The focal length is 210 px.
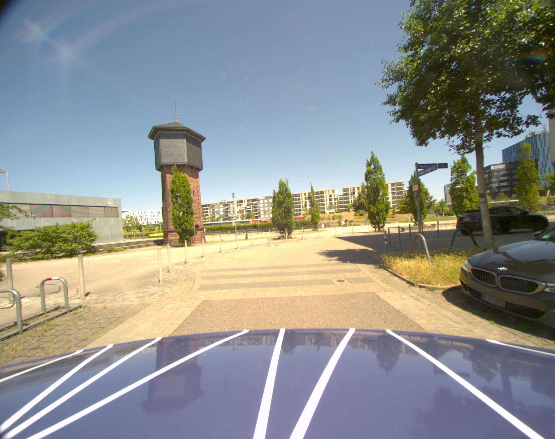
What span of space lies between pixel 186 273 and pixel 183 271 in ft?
1.93

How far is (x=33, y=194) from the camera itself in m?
31.5

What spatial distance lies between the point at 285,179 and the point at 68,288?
1462 cm

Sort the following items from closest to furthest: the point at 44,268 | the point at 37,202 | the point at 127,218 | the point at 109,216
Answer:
the point at 44,268
the point at 37,202
the point at 109,216
the point at 127,218

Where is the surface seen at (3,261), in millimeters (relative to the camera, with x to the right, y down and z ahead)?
(-19377, 3004, 15210)

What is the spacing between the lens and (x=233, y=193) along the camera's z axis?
1977 centimetres

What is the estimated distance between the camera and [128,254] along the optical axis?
15.3m

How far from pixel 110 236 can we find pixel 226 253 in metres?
39.0

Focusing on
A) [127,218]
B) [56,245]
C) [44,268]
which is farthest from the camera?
[127,218]

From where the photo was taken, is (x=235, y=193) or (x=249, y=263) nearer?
(x=249, y=263)

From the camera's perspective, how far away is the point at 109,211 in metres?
39.7

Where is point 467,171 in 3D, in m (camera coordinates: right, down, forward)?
(18.33, -4.56, 19.36)

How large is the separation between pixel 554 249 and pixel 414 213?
25.0 m

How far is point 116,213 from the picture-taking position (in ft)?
134

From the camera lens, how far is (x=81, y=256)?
15303 millimetres

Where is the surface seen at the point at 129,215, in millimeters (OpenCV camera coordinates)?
(-34654, -853, 49932)

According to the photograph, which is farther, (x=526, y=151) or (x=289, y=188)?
(x=526, y=151)

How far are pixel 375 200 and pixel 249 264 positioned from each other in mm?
15170

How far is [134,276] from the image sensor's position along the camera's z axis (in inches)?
292

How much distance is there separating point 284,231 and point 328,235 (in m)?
4.90

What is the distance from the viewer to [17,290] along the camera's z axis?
6.54m

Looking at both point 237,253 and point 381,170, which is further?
point 381,170

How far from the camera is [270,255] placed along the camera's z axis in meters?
10.4
